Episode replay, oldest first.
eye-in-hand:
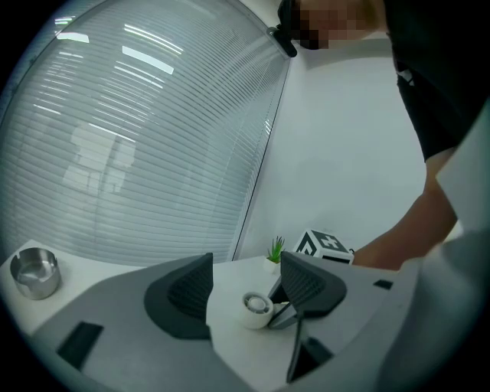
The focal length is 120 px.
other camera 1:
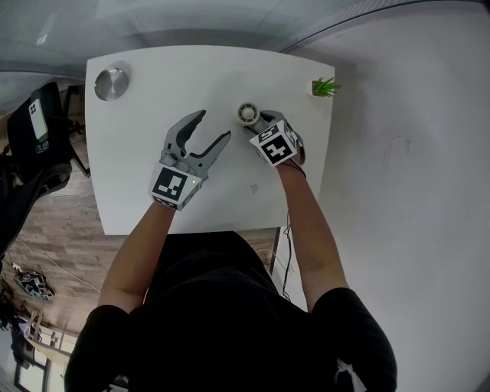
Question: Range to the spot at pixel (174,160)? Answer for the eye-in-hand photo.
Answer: It's about 31.1 centimetres away.

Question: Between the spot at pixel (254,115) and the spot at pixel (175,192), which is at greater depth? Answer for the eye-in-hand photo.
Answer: I think the spot at pixel (254,115).

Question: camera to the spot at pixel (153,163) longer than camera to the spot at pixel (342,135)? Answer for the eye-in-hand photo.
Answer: no

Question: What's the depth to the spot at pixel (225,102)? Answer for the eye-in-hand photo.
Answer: Approximately 38.1 centimetres.

